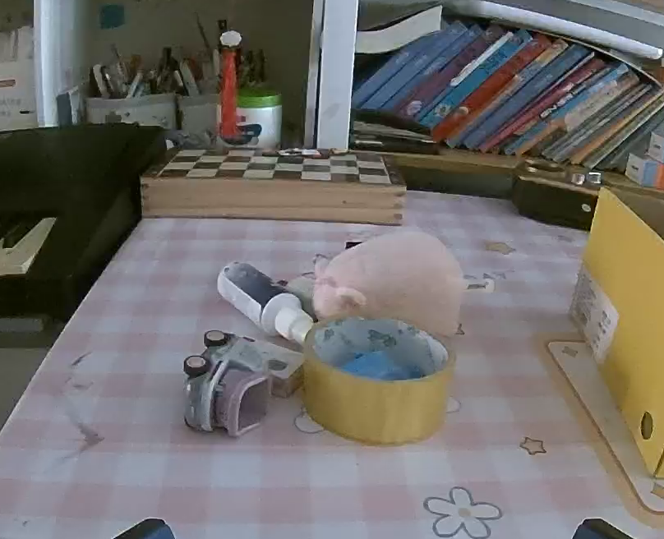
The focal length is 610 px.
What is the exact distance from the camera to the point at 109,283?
52.2 cm

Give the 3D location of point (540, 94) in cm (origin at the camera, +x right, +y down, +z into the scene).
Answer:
(30.1, -26.9, 85.6)

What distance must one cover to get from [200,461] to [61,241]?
33.1 cm

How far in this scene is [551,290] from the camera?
0.56 meters

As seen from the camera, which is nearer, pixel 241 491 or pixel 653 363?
pixel 241 491

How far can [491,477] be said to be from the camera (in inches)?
12.73

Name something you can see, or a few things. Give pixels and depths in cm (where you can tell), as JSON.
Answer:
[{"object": "pink plush pig", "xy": [394, 283], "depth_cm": 42.8}, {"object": "counter", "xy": [312, 532], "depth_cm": 28.3}, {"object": "yellow tape roll", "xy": [380, 380]}, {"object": "toy car", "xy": [223, 393], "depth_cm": 33.3}, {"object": "white tube", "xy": [267, 301], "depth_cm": 44.1}]

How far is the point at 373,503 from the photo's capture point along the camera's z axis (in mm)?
303

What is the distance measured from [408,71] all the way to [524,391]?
57.3cm

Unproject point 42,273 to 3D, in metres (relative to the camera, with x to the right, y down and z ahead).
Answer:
(-0.264, -0.005, 0.519)

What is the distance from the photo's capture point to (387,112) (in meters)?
0.86

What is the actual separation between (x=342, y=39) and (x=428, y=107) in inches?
7.24

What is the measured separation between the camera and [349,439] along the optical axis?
349 millimetres

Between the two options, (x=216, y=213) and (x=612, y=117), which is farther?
(x=612, y=117)

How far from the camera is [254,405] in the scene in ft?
1.15

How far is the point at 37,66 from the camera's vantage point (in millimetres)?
793

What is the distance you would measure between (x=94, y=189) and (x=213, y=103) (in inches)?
13.50

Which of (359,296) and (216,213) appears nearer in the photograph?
(359,296)
